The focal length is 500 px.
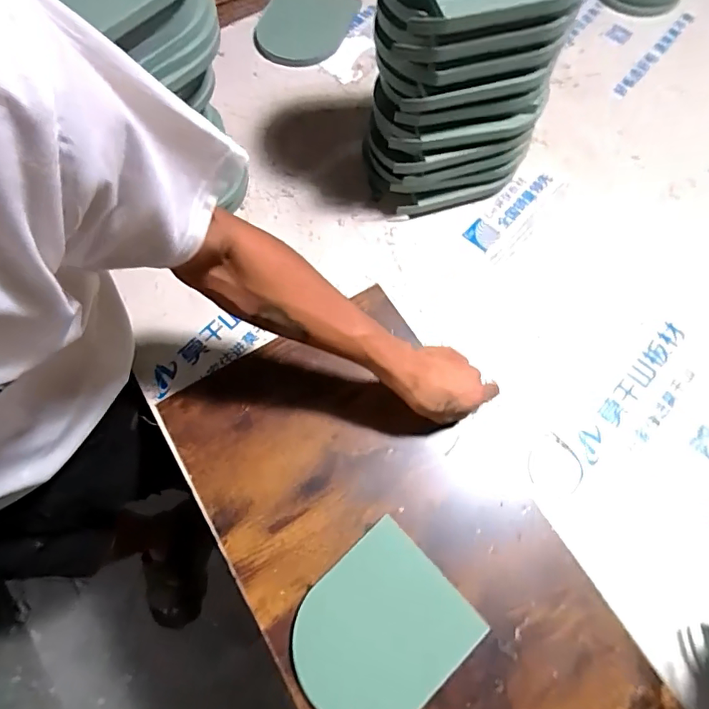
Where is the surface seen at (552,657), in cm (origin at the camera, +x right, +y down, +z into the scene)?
(19.7, 30.4, 53.4)

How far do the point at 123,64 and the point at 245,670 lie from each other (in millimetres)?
1356

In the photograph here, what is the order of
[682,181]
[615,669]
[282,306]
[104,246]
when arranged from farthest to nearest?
1. [682,181]
2. [615,669]
3. [282,306]
4. [104,246]

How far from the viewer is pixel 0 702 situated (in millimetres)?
1174

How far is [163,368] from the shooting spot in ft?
2.021

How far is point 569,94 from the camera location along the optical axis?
787mm

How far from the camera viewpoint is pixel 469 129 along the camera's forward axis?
59.3cm

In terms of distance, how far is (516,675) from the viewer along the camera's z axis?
1.733 feet

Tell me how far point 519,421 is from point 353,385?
20.0 cm

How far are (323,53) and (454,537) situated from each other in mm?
749

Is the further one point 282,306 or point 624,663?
point 624,663

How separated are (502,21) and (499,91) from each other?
7.9 centimetres

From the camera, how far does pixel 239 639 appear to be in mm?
1253

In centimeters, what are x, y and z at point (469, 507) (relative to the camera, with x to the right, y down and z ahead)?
(12.5, 16.9, 57.6)

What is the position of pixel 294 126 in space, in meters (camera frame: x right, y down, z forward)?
(-0.094, -0.349, 0.748)

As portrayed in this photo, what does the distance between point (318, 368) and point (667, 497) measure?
42.1cm

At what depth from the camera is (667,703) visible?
1.703ft

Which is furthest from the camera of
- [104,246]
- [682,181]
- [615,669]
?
[682,181]

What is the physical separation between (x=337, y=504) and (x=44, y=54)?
494 mm

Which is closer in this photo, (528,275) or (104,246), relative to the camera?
(104,246)

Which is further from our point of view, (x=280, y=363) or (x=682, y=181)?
(x=682, y=181)

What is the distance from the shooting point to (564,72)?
0.792 metres

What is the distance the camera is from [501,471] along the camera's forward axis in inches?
23.44
